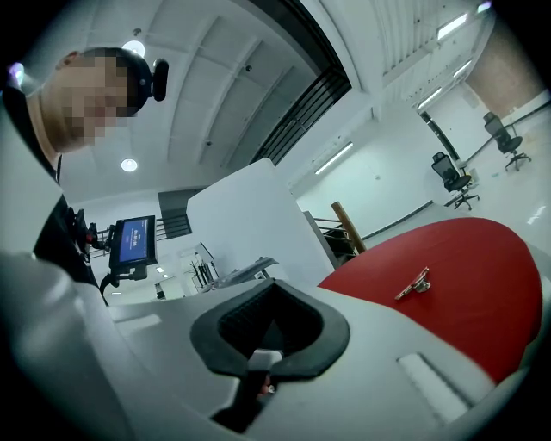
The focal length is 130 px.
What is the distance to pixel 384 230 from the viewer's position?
2.777 metres

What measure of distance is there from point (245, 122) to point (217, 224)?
4.780 m

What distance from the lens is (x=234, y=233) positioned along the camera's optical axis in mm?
1905

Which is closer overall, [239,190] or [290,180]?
[239,190]

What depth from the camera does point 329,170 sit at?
11.288 feet

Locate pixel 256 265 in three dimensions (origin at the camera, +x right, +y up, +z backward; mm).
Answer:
(-159, -379, -997)

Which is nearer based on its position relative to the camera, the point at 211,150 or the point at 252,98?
the point at 252,98

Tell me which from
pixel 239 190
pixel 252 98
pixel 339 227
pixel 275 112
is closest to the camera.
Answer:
pixel 239 190

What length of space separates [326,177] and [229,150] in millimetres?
4585

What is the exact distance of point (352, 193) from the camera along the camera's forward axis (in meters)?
3.212

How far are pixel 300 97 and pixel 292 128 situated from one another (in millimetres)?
825

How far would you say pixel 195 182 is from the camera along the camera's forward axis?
4902 mm

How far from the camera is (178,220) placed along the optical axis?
4134 millimetres

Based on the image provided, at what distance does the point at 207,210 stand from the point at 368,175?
12.894 feet

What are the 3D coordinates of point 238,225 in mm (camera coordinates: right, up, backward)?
(-545, -100, -1823)

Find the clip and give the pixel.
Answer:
[416,282]

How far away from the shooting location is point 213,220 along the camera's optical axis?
7.492 feet

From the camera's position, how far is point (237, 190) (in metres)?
1.742
